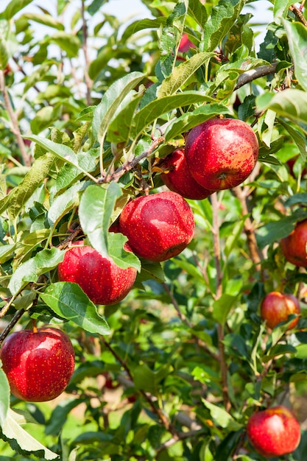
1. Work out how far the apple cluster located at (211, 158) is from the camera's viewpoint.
79.4 cm
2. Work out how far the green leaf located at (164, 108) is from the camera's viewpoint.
71.8 cm
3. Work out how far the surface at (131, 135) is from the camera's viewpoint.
74.3 cm
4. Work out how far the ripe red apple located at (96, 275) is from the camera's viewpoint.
80.3 cm
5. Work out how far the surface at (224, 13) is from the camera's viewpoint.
82.0 cm
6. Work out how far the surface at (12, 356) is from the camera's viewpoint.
82.3 cm
